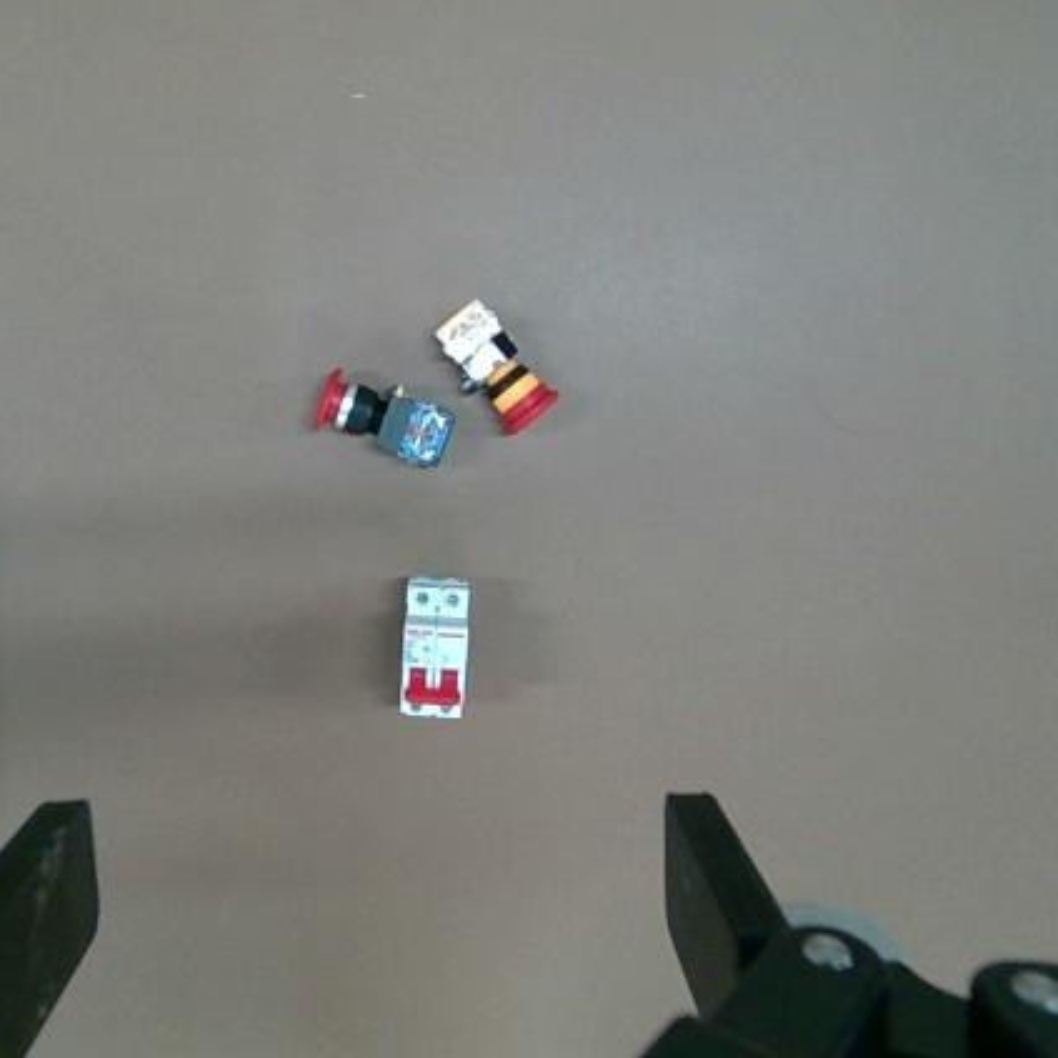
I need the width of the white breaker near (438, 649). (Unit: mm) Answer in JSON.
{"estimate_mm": 37}
